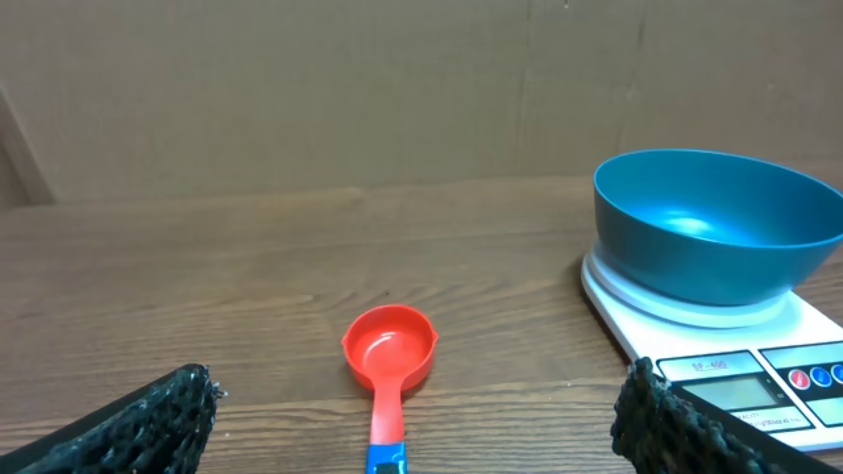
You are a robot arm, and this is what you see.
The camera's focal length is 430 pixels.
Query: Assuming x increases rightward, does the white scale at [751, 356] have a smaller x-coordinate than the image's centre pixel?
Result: no
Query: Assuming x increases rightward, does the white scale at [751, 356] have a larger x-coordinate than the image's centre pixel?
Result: yes
